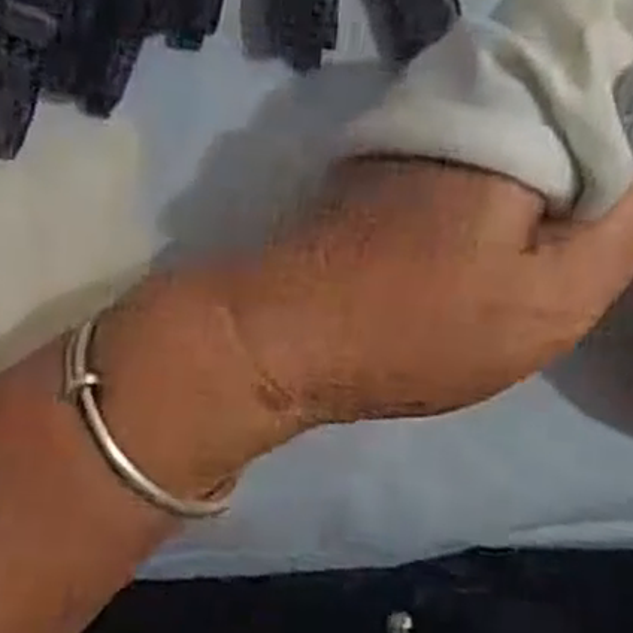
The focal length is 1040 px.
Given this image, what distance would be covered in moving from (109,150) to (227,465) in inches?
5.24

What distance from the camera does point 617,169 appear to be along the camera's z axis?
207 mm

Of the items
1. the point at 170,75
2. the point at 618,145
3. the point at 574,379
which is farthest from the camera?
the point at 170,75

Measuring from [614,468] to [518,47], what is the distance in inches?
5.31

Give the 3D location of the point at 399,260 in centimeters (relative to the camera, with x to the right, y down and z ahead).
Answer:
(1.7, -1.1, 21.6)

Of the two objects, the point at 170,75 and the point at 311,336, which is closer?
the point at 311,336

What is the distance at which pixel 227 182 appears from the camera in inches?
12.65

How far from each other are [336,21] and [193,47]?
4.4 cm

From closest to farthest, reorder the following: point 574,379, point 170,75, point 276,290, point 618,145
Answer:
point 618,145 < point 276,290 < point 574,379 < point 170,75

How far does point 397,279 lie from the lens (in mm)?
215

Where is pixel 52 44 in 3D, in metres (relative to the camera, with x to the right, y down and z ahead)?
(-0.081, -0.083, 0.332)

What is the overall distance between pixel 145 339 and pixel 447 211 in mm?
75

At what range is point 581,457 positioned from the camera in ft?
0.971

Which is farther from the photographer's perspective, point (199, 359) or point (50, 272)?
point (50, 272)

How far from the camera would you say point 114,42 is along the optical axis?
1.082 feet

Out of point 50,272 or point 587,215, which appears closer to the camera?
point 587,215

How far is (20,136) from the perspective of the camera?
0.334m

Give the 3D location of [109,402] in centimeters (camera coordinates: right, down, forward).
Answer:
(-4.7, 2.0, 23.6)

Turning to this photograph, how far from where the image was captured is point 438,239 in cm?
21.3

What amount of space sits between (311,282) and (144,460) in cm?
5.6

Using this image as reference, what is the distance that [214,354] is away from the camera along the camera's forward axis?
0.750 feet

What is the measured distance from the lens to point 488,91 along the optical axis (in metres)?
0.213

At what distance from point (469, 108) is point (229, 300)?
6.6 centimetres
